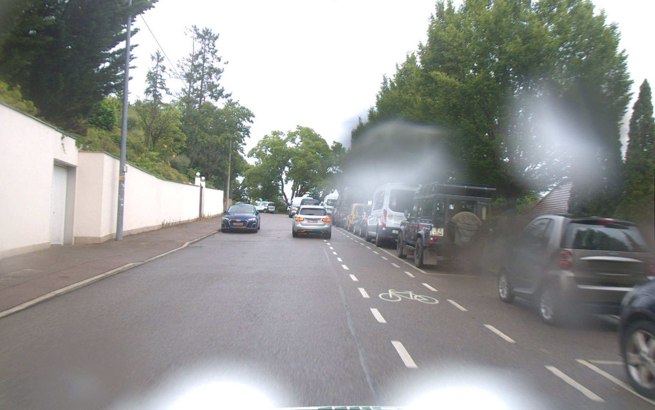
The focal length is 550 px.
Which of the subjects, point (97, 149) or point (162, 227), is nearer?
point (97, 149)

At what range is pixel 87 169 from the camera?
18298 mm

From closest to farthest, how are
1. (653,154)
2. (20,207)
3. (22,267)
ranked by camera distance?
(22,267) → (20,207) → (653,154)

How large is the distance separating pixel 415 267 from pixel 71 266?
8.31 m

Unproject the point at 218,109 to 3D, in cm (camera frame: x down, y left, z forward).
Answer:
(-871, 1133, 5464)

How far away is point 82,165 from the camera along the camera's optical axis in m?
18.3

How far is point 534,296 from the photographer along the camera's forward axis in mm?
8692

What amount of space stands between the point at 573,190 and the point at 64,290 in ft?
56.3

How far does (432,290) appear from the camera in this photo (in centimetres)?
1061

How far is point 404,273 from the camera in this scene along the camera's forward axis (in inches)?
513

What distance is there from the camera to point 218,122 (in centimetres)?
5456

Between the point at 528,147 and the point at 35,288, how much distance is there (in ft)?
38.9

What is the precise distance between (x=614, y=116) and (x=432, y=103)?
5.01 meters

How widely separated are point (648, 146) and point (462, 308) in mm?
10612

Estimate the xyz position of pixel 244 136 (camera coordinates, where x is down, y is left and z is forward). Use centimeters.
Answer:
(-623, 896, 5569)

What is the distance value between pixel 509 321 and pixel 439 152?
28.3ft

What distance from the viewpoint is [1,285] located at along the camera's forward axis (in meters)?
9.26

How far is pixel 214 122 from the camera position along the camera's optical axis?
56.7 metres

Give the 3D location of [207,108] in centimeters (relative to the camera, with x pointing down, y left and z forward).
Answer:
(-866, 1228, 5404)

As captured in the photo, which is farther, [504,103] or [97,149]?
[97,149]

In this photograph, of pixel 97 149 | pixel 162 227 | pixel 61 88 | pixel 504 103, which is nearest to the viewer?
pixel 504 103

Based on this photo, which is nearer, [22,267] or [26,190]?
[22,267]

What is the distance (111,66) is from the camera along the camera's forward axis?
20.4 meters
